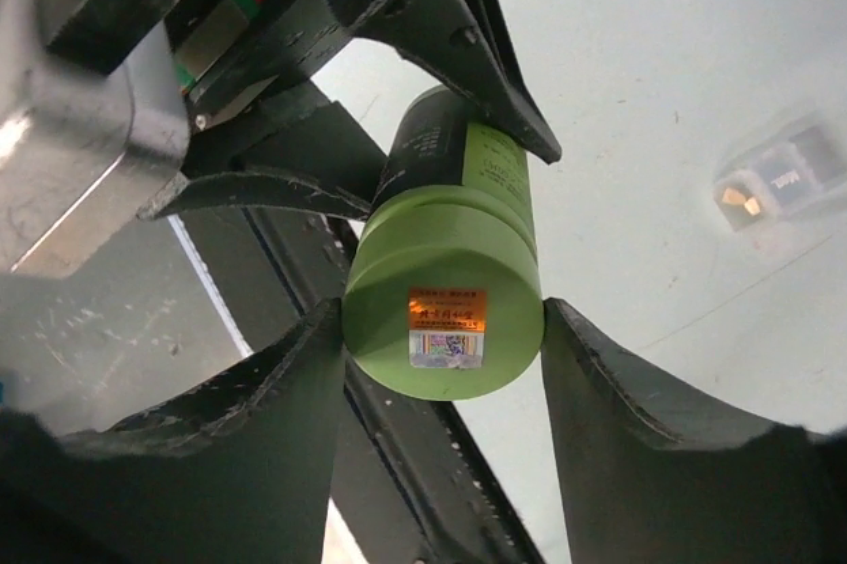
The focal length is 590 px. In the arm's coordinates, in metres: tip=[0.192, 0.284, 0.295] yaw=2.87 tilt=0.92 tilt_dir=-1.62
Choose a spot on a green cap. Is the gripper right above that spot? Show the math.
Green cap: pixel (443, 286)
Spot straight below the gripper: (445, 307)
Gap right in the image ≈ 0.005 m
Gap up in the image ≈ 0.007 m
Image right, in the arm's axes = (cos(yaw), sin(yaw)) = (cos(2.87), sin(2.87)) = (-0.963, 0.268)
Image up, in the arm's axes = (-sin(yaw), cos(yaw)) = (-0.268, -0.963)
Move = gap right · image right + gap up · image up = 0.005 · (-0.963, 0.268) + 0.007 · (-0.268, -0.963) = (-0.007, -0.005) m
Goal = tip + move = (0.192, 0.284) + (-0.007, -0.005) = (0.185, 0.279) m
Distance to move = √((-0.007)² + (-0.005)²) = 0.009 m
Lined up (within 0.02 m)? 0.009 < 0.02, so yes
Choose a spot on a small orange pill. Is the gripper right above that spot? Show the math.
Small orange pill: pixel (732, 197)
Spot straight below the gripper: (445, 307)
Gap right in the image ≈ 0.114 m
Gap up in the image ≈ 0.045 m
Image right, in the arm's axes = (cos(yaw), sin(yaw)) = (cos(2.87), sin(2.87)) = (-0.963, 0.268)
Image up, in the arm's axes = (-sin(yaw), cos(yaw)) = (-0.268, -0.963)
Move = gap right · image right + gap up · image up = 0.114 · (-0.963, 0.268) + 0.045 · (-0.268, -0.963) = (-0.122, -0.013) m
Goal = tip + move = (0.192, 0.284) + (-0.122, -0.013) = (0.070, 0.271) m
Distance to move = √((-0.122)² + (-0.013)²) = 0.123 m
Lined up (within 0.02 m)? 0.123 ≥ 0.02, so no
